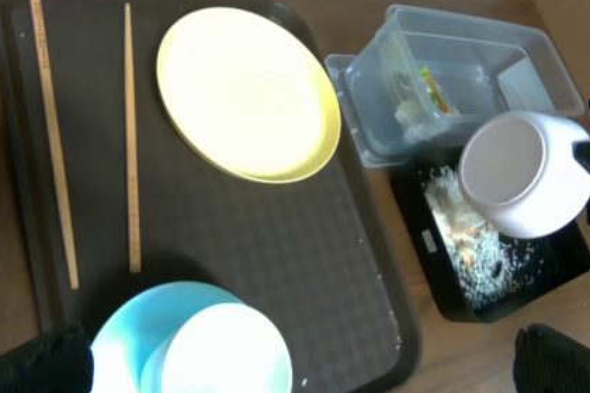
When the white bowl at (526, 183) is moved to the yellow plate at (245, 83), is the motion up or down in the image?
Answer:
up
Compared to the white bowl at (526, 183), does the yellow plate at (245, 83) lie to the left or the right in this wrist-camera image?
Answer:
left
